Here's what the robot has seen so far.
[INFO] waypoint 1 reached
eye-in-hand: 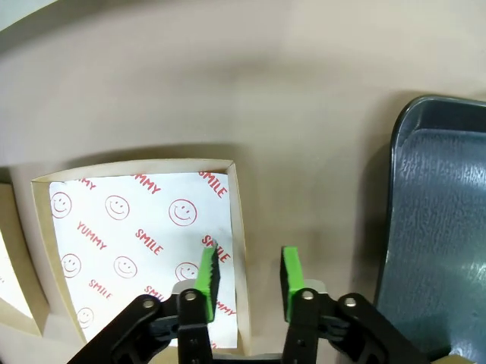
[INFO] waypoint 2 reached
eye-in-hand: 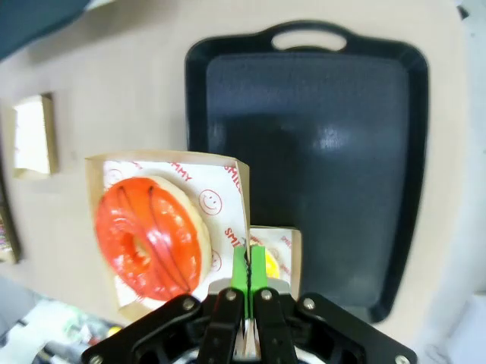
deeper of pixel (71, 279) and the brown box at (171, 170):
pixel (71, 279)
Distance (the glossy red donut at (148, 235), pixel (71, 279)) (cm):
48.2
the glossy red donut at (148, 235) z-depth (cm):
14.4
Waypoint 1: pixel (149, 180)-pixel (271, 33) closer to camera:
pixel (271, 33)
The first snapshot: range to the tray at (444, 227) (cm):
16.0
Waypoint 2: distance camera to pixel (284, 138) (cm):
31.9
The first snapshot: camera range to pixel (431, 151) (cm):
15.0
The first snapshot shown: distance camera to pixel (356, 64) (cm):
14.1
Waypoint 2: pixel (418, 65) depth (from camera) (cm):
25.3
